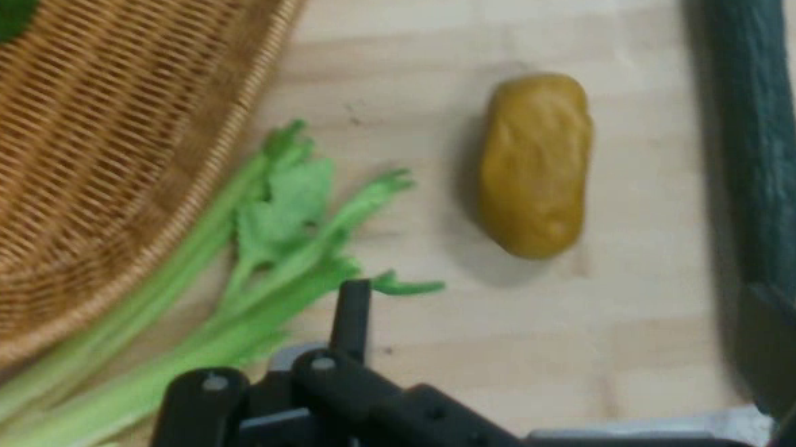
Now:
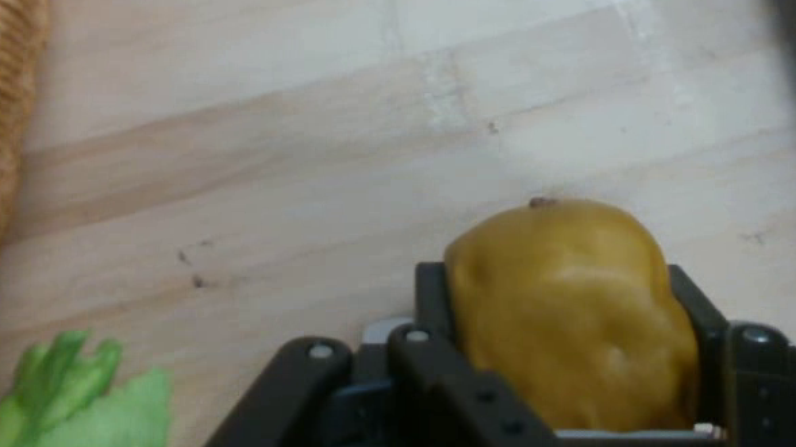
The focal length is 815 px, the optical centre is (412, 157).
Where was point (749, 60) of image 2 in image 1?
[667, 53]
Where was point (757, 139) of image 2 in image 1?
[664, 95]
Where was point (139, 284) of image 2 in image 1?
[324, 117]
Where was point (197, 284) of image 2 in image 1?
[353, 121]
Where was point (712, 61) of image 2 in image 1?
[646, 51]
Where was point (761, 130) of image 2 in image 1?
[667, 90]
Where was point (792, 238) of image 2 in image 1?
[675, 149]
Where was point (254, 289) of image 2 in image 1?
[382, 129]
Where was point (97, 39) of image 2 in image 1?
out of view
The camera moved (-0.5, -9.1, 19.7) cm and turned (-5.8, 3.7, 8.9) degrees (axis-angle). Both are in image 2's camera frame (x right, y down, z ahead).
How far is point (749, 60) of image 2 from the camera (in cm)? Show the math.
In image 1: (667, 53)
Lens distortion: small
Without the rotation = (667, 53) rotated by (5.8, -3.7, -8.9) degrees = (590, -64)
Parallax in x = 590 - 749 = -159 px
Pixels from centre = 590 - 412 = 178 px
Depth = (focal length * move right - pixels from centre * move ahead) / parallax = (815 * (-0.5) - 178 * 19.7) / (-159) = (-407.5 - 3506.6) / (-159) = -3914.1 / (-159) = 24.6 cm
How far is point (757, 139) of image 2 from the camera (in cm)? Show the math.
In image 1: (664, 95)
Lens distortion: small
Without the rotation = (664, 95) rotated by (5.8, -3.7, -8.9) degrees = (592, -21)
Parallax in x = 592 - 757 = -165 px
Pixels from centre = 592 - 412 = 180 px
Depth = (focal length * move right - pixels from centre * move ahead) / parallax = (815 * (-0.5) - 180 * 19.7) / (-165) = (-407.5 - 3546) / (-165) = -3953.5 / (-165) = 24.0 cm
